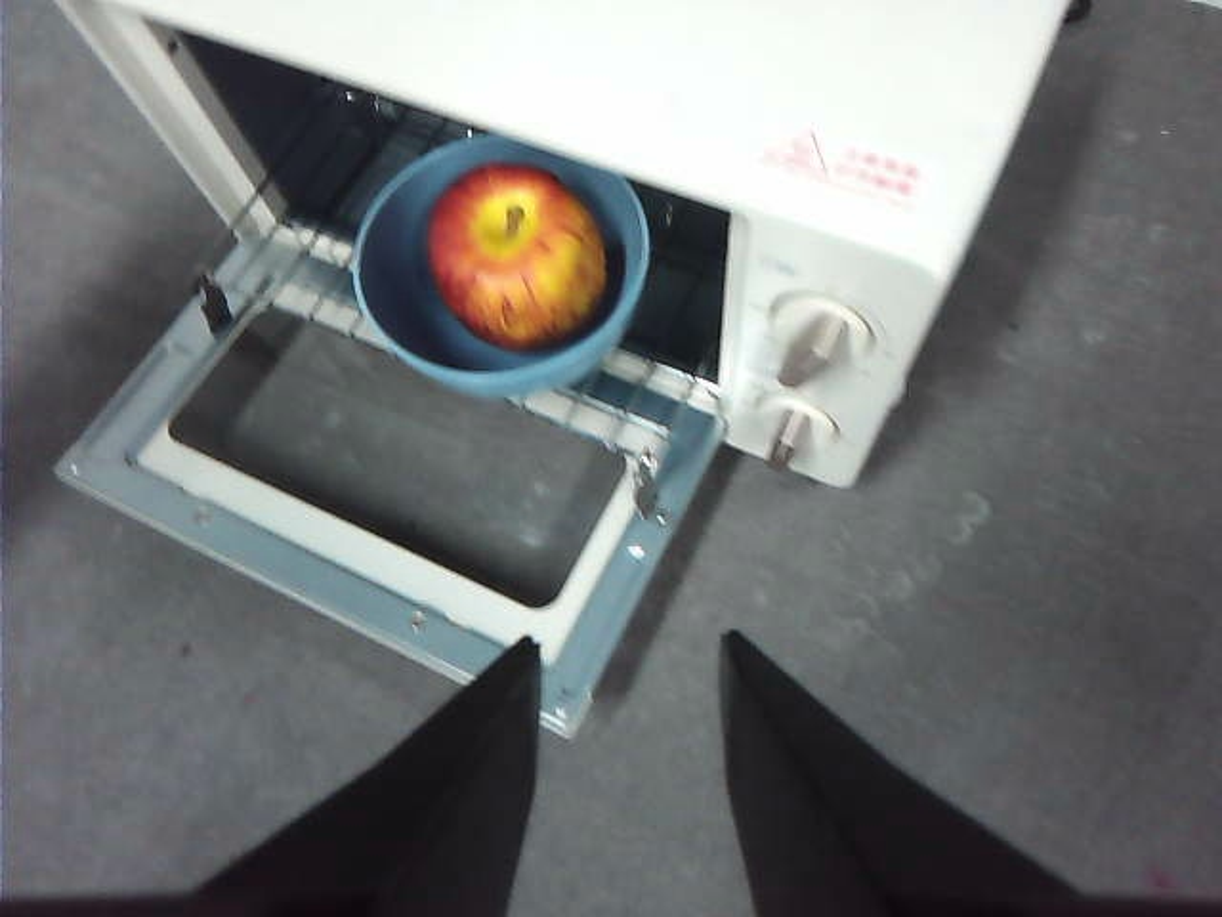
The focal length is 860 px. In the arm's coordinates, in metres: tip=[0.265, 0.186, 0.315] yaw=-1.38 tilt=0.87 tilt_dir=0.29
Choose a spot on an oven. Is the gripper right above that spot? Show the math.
Oven: at (812, 151)
Where the gripper would land: (702, 839)
Offset right in the image ≈ 0.048 m
Offset up in the image ≈ 0.178 m
Image right, in the arm's axes = (cos(yaw), sin(yaw)) = (cos(-1.38), sin(-1.38)) = (0.190, -0.982)
Image up, in the arm's axes = (-sin(yaw), cos(yaw)) = (0.982, 0.190)
Move = offset right × image right + offset up × image up = 0.048 × (0.190, -0.982) + 0.178 × (0.982, 0.190) = (0.184, -0.013) m
New position = tip + move = (0.265, 0.186) + (0.184, -0.013) = (0.449, 0.173) m
Distance to move = √(0.184² + (-0.013)²) = 0.184 m
Lined up (within 0.02 m)? 0.184 ≥ 0.02, so no
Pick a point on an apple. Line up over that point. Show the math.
Apple: at (516, 243)
Where the gripper would land: (702, 839)
Offset right in the image ≈ -0.059 m
Offset up in the image ≈ 0.199 m
Image right, in the arm's axes = (cos(yaw), sin(yaw)) = (cos(-1.38), sin(-1.38)) = (0.190, -0.982)
Image up, in the arm's axes = (-sin(yaw), cos(yaw)) = (0.982, 0.190)
Move = offset right × image right + offset up × image up = -0.059 × (0.190, -0.982) + 0.199 × (0.982, 0.190) = (0.184, 0.096) m
New position = tip + move = (0.265, 0.186) + (0.184, 0.096) = (0.449, 0.282) m
Distance to move = √(0.184² + 0.096²) = 0.208 m
Lined up to begin with (within 0.02 m)? 0.208 ≥ 0.02, so no
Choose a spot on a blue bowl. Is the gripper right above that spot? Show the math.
Blue bowl: at (396, 291)
Where the gripper would land: (702, 839)
Offset right in the image ≈ -0.114 m
Offset up in the image ≈ 0.196 m
Image right, in the arm's axes = (cos(yaw), sin(yaw)) = (cos(-1.38), sin(-1.38)) = (0.190, -0.982)
Image up, in the arm's axes = (-sin(yaw), cos(yaw)) = (0.982, 0.190)
Move = offset right × image right + offset up × image up = -0.114 × (0.190, -0.982) + 0.196 × (0.982, 0.190) = (0.171, 0.149) m
New position = tip + move = (0.265, 0.186) + (0.171, 0.149) = (0.436, 0.335) m
Distance to move = √(0.171² + 0.149²) = 0.227 m
Lined up (within 0.02 m)? 0.227 ≥ 0.02, so no
